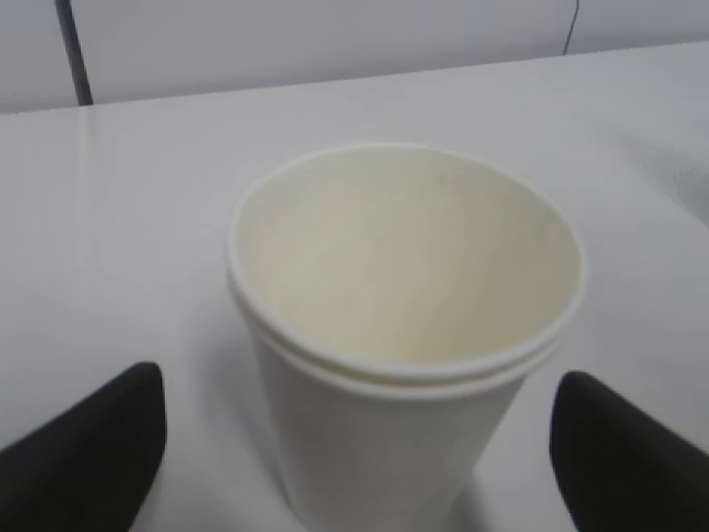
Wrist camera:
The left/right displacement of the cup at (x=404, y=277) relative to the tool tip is 1 centimeter to the right.
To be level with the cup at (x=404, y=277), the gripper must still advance 4 centimeters.
